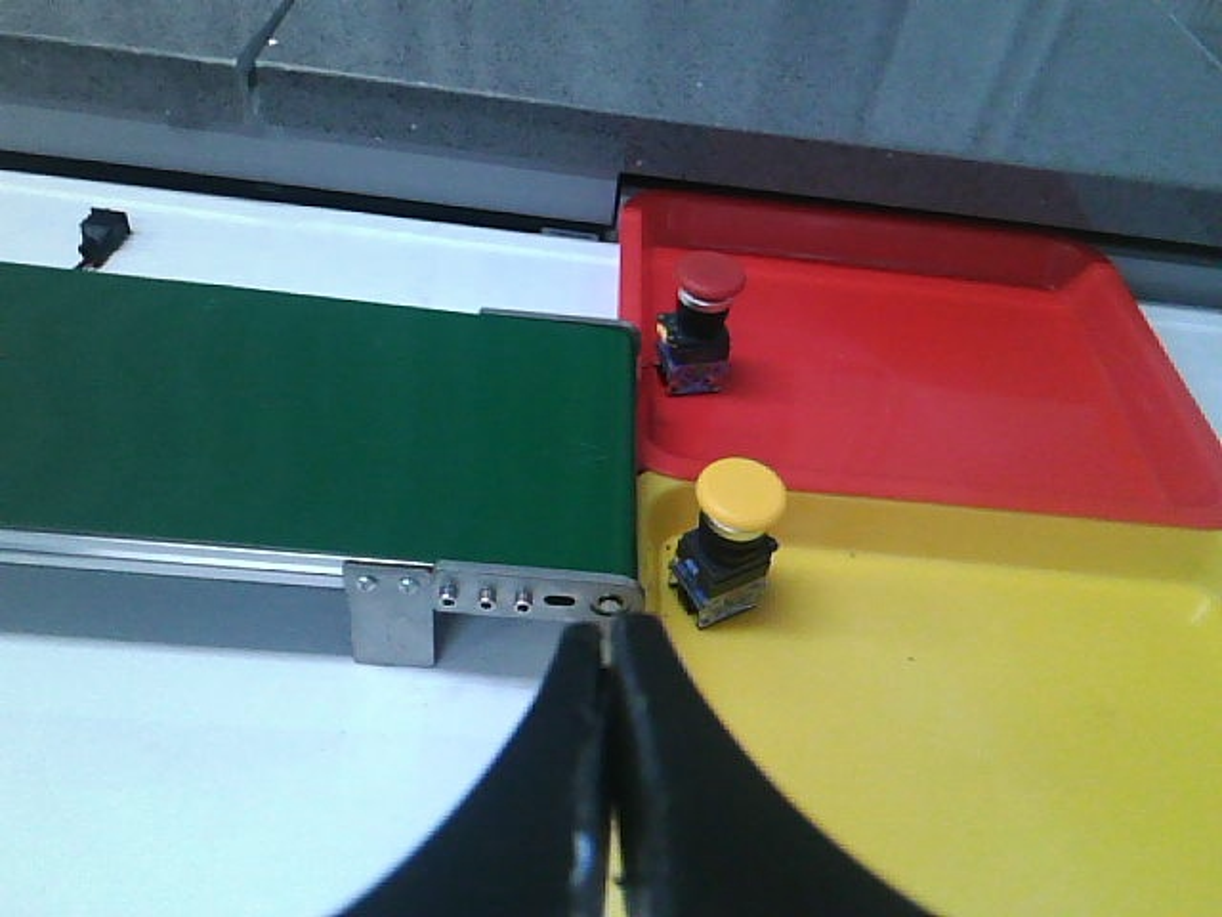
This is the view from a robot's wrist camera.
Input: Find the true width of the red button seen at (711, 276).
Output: Approximately 3.4 centimeters.
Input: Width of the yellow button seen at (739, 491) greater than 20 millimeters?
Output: yes
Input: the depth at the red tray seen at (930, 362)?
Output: Close to 57.4 centimeters.
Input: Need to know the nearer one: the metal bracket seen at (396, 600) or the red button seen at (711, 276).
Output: That would be the metal bracket.
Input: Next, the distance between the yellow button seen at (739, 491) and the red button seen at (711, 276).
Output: About 14.5 centimeters.
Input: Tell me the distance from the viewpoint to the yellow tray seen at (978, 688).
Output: It's about 41.8 centimeters away.
